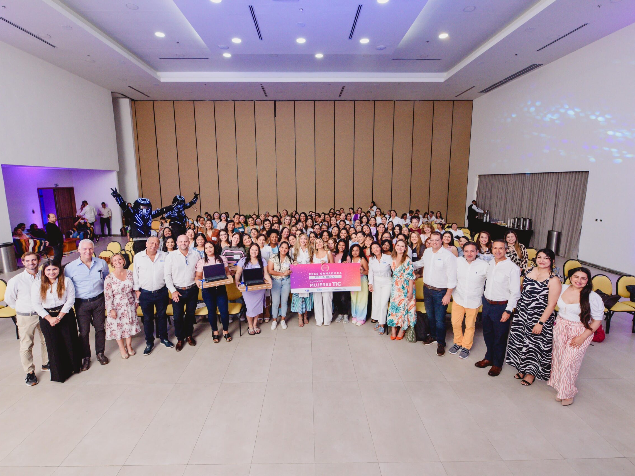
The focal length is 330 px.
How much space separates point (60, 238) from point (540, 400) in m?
11.9

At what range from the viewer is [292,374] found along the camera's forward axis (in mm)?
3989

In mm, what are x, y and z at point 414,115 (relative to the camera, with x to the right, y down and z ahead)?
(4386, -5584, 15026)

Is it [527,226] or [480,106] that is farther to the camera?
[480,106]

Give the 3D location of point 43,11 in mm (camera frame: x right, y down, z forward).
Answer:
(-5615, -4649, 6540)

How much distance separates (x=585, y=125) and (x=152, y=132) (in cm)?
1570

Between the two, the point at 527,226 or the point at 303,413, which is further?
the point at 527,226

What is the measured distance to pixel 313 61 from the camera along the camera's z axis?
1059 cm

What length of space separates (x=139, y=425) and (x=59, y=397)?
118 cm

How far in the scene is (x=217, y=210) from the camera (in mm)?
15282

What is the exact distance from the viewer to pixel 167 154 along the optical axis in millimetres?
14716

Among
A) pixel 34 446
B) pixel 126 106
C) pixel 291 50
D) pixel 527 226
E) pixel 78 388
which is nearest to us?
pixel 34 446

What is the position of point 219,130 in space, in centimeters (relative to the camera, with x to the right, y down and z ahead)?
(-448, -489, 1472)

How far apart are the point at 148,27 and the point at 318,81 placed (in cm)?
580

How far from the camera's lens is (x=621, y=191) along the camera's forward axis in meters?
8.13

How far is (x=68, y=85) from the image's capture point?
10.4 m

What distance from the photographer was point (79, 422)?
10.4ft

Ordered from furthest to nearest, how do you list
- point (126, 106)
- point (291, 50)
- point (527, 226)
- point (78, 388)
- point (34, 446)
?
point (126, 106), point (527, 226), point (291, 50), point (78, 388), point (34, 446)

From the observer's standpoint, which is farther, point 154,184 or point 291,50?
point 154,184

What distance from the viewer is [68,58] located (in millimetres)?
9129

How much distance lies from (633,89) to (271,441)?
10.3 metres

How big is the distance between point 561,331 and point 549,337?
26 cm

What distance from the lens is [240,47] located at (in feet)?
29.4
